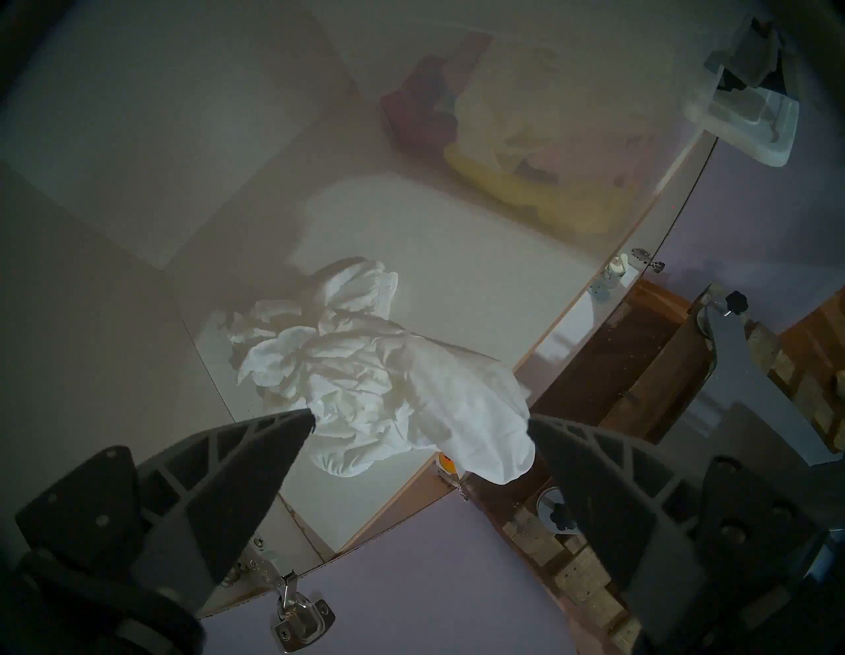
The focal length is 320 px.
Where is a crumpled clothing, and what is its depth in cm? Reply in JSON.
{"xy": [366, 379], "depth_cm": 26.0}
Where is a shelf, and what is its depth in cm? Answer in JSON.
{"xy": [457, 275], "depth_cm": 33.5}
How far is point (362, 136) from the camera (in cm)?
46.6
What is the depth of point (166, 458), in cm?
6.3
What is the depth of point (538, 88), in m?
0.202
